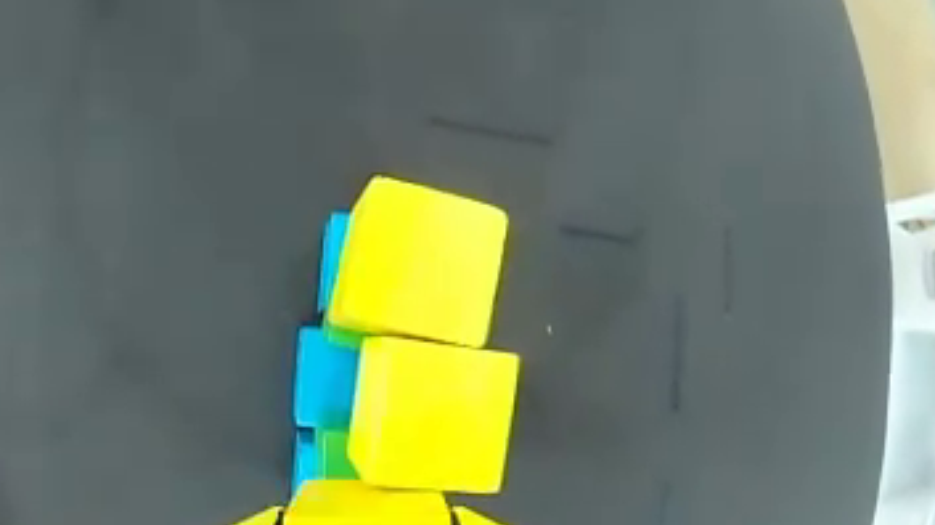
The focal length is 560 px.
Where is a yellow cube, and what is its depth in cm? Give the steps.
Position in the image: (419, 253)
Edge pixels: (344, 249), (497, 284)
Span in pixels = √((497 - 344)² + (284 - 249)²) = 157 px
True span ≈ 3.2 cm
Distance from the camera = focal length · true span / span in pixels = 560 · 3.2 / 157 = 11.4 cm
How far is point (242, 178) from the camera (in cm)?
19.4
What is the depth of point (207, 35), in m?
0.194
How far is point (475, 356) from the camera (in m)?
0.112
